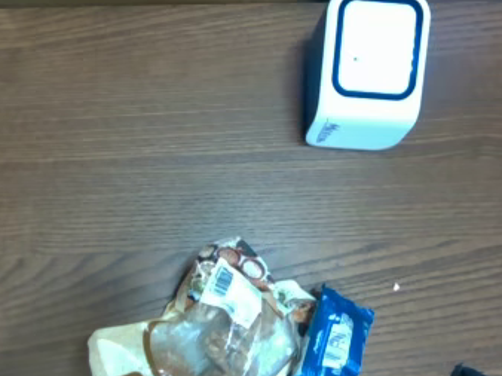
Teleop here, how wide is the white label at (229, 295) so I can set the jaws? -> around 0.03 metres
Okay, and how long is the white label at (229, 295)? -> around 0.05 metres
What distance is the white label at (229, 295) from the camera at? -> around 0.40 metres
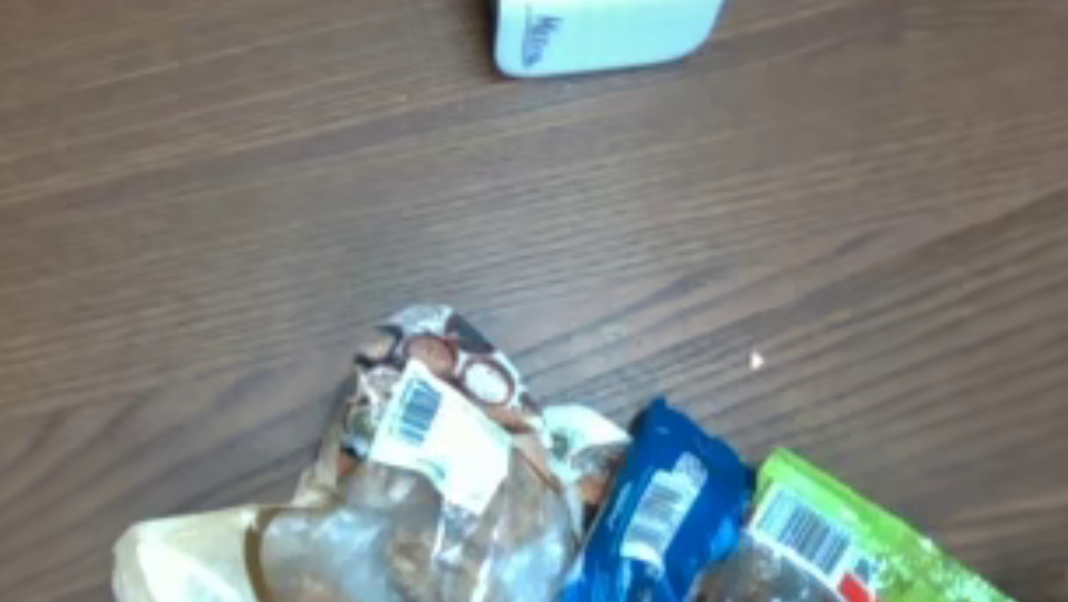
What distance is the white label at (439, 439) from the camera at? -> around 0.43 metres
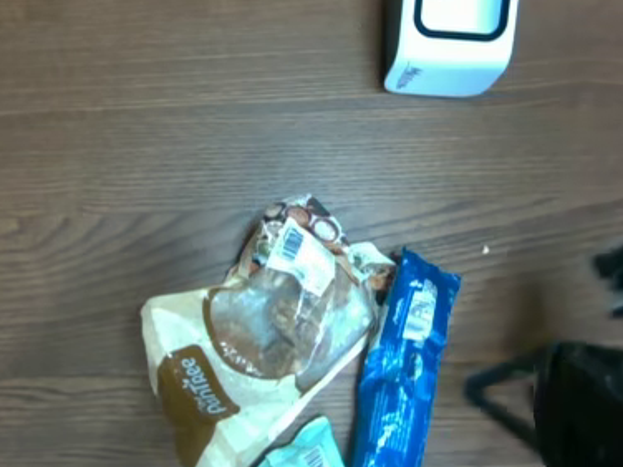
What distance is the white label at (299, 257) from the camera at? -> around 0.40 metres
